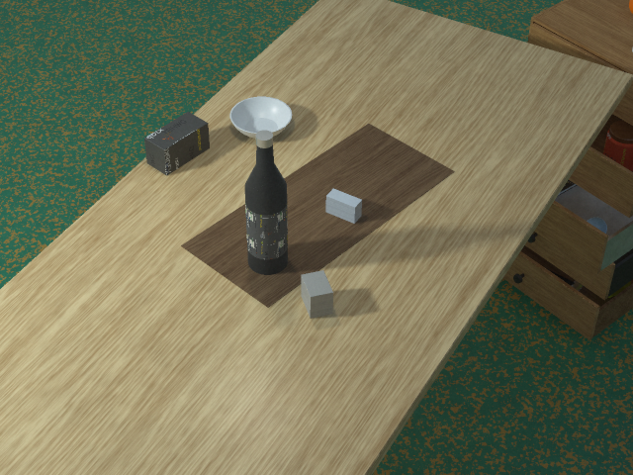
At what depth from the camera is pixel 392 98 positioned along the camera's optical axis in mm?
2665

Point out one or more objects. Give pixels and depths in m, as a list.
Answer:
- box (177, 142): 2.434 m
- bowl (260, 116): 2.601 m

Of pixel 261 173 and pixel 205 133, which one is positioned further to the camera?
pixel 205 133

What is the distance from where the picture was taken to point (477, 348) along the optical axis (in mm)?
3132

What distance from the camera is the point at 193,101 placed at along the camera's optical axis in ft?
12.918

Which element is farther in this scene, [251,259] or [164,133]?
[164,133]

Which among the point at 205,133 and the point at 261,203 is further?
the point at 205,133

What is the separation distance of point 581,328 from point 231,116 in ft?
3.852

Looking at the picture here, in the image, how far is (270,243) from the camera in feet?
7.181

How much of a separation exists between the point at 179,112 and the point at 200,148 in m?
1.423

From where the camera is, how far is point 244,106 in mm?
2592

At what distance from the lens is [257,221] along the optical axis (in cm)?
215.4

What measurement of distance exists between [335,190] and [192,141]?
0.332m

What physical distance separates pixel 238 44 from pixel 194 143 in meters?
1.781

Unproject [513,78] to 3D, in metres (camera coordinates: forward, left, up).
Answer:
(2.725, -0.451, 0.363)

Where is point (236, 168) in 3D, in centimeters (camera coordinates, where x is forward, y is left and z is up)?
(247.7, 16.6, 14.3)

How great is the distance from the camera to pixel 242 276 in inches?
88.12

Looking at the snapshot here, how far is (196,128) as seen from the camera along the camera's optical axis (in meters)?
2.467
